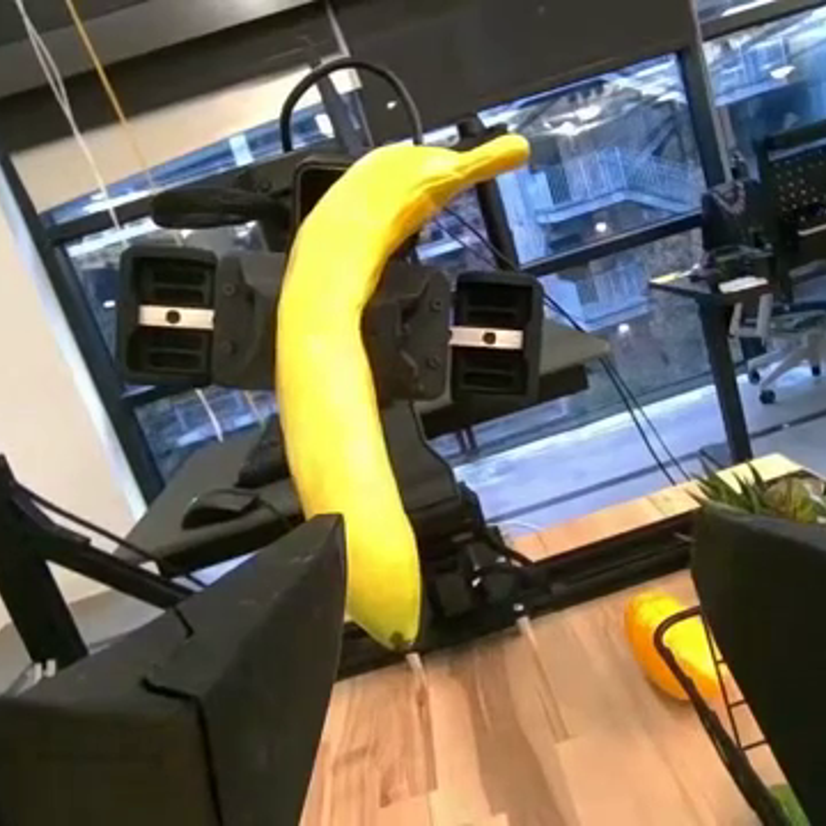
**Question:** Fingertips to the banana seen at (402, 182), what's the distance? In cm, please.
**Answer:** 18.8 centimeters

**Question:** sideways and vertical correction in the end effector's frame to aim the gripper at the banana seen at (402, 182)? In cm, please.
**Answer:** left: 3.0 centimeters / up: 3.9 centimeters

